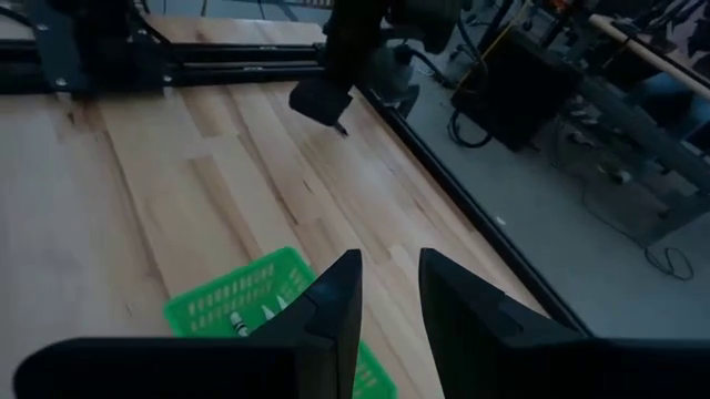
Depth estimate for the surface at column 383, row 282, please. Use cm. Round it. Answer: 40 centimetres
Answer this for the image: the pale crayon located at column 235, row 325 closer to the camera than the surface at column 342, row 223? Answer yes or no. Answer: yes
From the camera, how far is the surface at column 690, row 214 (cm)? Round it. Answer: 212 centimetres
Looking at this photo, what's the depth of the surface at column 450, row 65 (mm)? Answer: 2885 millimetres
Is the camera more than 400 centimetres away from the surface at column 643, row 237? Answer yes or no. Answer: no
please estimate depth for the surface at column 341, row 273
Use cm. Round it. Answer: 9 centimetres
